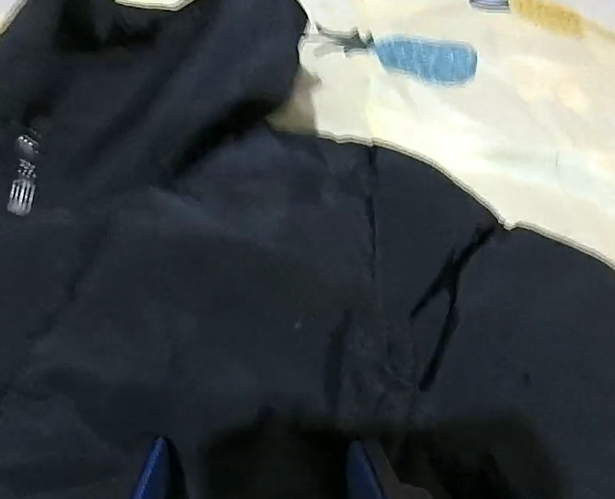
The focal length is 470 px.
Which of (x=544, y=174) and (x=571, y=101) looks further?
(x=571, y=101)

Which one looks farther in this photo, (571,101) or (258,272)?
(571,101)

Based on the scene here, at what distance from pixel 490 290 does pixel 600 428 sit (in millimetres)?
64

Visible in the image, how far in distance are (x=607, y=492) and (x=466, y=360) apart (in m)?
0.061

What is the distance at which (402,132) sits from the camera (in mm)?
305

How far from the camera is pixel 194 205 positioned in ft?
0.595

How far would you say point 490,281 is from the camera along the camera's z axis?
0.163 metres

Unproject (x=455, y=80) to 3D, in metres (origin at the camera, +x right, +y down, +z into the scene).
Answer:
(0.130, -0.150, 0.377)

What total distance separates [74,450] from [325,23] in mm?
463

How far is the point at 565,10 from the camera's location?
1.769 ft

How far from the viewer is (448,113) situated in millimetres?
332

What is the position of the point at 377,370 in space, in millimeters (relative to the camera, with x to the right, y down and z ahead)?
(21, 35, 135)

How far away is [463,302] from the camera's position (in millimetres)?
157

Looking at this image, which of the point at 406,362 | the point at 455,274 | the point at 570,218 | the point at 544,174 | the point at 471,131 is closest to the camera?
the point at 406,362

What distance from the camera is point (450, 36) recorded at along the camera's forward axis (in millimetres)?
445

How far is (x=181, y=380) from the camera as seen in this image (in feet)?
0.394

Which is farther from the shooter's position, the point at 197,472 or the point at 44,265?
the point at 44,265

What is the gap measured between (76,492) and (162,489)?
0.029 meters

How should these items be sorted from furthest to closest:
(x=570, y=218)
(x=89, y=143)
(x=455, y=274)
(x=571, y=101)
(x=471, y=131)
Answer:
1. (x=571, y=101)
2. (x=471, y=131)
3. (x=570, y=218)
4. (x=89, y=143)
5. (x=455, y=274)

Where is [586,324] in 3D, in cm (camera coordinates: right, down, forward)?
(9.9, 2.2, 14.3)

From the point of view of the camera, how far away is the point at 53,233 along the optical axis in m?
0.160

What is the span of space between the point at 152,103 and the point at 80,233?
0.297ft

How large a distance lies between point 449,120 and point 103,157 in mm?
234
